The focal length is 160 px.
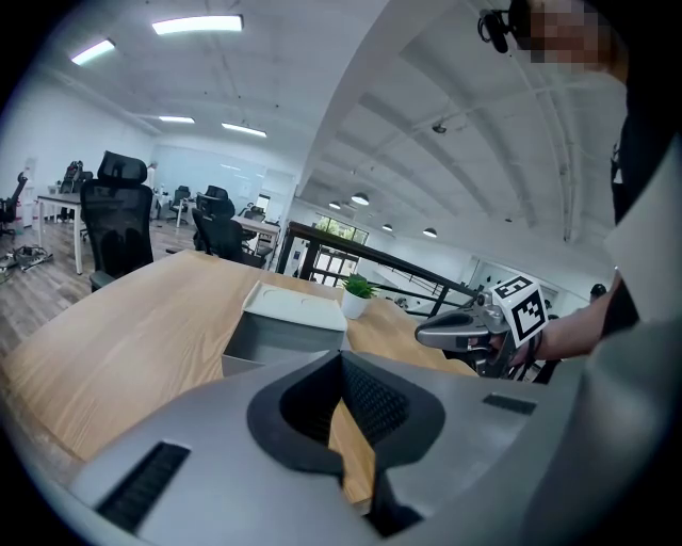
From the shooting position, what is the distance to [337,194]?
606.4 cm

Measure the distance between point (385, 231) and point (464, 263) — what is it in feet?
11.762

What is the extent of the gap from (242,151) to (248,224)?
3599 millimetres

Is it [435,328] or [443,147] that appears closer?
[435,328]

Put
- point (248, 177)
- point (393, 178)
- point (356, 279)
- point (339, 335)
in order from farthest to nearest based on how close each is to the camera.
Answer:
point (393, 178) → point (248, 177) → point (356, 279) → point (339, 335)

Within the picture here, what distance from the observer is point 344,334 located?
38.5 cm

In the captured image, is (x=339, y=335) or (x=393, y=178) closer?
(x=339, y=335)

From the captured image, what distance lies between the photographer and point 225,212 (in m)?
1.022

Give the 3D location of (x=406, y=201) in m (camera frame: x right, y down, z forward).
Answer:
(2.482, -2.707, 5.481)

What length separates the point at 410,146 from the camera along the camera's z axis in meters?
3.169

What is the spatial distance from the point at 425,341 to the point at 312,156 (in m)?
3.333

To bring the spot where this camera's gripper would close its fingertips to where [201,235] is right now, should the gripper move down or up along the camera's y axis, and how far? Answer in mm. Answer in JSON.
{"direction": "up", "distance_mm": 386}

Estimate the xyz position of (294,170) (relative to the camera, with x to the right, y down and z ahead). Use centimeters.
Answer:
(-142.2, -323.5, 444.4)

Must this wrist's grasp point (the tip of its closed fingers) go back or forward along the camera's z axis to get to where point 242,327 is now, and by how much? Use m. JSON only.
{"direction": "forward", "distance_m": 0.190}

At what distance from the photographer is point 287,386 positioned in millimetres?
62

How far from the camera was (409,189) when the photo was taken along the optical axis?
494.6 centimetres

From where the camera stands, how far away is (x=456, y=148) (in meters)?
2.602

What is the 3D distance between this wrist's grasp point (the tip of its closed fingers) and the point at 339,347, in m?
0.313

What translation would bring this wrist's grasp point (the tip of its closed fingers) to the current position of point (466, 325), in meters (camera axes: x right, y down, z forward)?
(0.183, 0.026, 0.091)

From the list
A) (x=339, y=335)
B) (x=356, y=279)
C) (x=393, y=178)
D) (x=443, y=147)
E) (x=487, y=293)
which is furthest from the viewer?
(x=393, y=178)

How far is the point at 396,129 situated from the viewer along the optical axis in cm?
279.4

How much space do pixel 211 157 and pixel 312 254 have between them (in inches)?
214.69

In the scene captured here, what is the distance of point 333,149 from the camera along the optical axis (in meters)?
4.097

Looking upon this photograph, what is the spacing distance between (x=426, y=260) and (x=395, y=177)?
3489 millimetres

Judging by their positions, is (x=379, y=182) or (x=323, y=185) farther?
(x=323, y=185)

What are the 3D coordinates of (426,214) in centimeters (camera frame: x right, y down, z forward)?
(354.4, -239.3, 592.0)

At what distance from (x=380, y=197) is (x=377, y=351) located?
651.2cm
